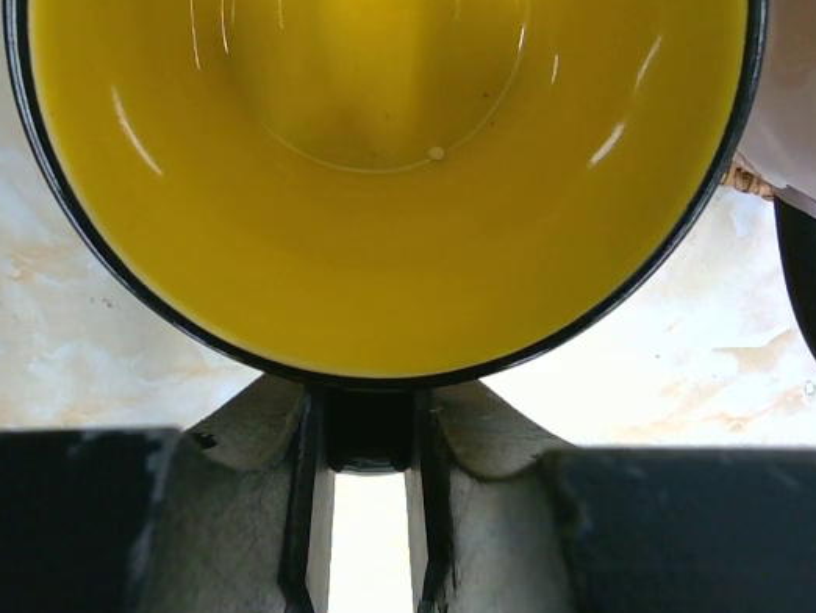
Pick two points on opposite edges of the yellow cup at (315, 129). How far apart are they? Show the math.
True size: about 8.9 cm
Endpoints: (27, 129), (740, 129)
Size in pixels = 740 - 27 = 713 px
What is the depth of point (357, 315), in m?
0.097
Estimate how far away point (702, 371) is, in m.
0.204
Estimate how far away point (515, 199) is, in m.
0.112
